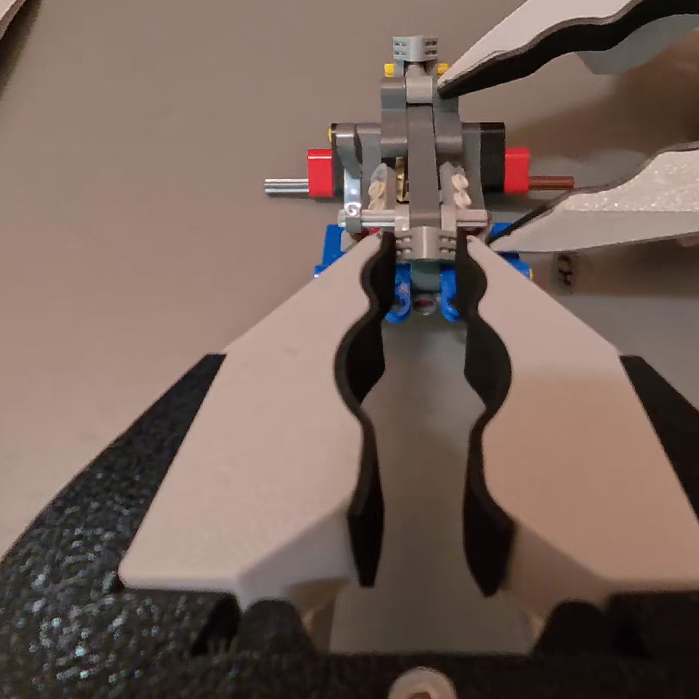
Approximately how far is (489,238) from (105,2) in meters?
0.167

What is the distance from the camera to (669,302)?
0.640ft

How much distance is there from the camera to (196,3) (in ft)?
0.714

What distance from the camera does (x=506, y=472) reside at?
0.075 meters

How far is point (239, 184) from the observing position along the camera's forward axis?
20.0 cm

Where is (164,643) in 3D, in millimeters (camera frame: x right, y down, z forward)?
(-17, 29, 64)

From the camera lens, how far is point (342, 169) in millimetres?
190

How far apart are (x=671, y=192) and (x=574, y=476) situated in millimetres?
95

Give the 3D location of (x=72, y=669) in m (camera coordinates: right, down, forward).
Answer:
(-0.025, 0.030, 0.063)

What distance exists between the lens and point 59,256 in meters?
0.191

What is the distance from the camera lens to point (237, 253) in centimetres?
19.4

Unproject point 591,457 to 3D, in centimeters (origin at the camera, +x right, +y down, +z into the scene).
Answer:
(3.3, 1.4, 7.6)

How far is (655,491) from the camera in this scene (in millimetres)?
70

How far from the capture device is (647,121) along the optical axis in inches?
8.43
